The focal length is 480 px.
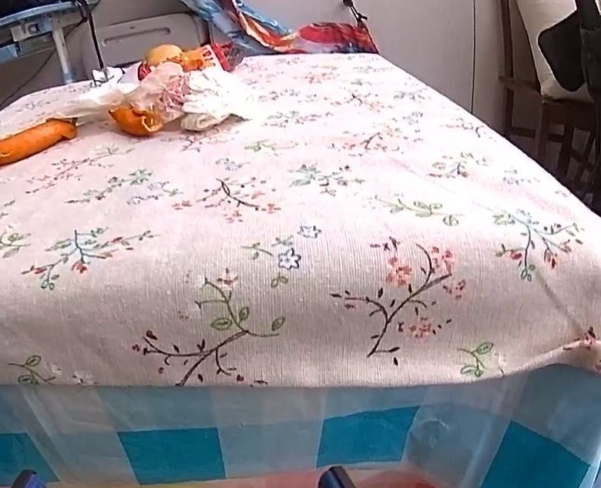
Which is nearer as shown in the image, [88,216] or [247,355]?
[247,355]

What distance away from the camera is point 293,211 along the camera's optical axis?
0.213m

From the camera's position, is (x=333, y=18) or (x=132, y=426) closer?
(x=132, y=426)

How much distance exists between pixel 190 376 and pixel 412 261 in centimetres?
10.3

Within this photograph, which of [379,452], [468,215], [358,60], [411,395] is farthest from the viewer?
[358,60]

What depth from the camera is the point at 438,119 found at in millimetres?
350

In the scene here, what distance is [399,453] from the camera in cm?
27.0

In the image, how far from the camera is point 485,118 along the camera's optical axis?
1470mm

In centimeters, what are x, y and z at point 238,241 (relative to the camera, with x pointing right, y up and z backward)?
(-2.5, 0.1, -19.0)

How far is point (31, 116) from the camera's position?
46.5cm

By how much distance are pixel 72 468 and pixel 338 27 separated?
4.269 ft

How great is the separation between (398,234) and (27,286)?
155 millimetres

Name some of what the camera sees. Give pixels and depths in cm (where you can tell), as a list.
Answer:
- blue-checked plastic cloth [184,451]: 23.8 cm
- whole orange fruit [162,51]

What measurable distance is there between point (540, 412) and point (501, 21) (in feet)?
4.743

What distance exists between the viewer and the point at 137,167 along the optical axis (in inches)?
11.24

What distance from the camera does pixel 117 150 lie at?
1.063 ft

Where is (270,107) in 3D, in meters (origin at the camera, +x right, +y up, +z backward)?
(-0.020, 0.116, -0.391)

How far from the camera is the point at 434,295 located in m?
0.187
